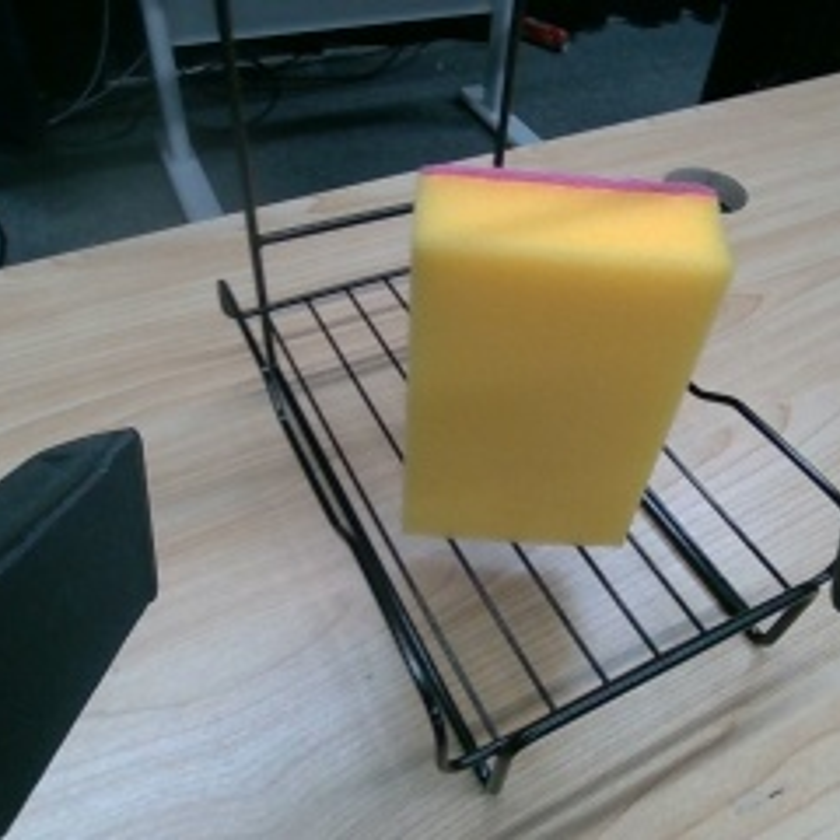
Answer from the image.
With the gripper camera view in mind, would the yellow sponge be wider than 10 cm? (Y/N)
N
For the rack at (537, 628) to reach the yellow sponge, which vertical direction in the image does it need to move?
up
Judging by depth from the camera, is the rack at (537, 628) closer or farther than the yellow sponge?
farther
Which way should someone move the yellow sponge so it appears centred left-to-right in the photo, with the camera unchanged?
left
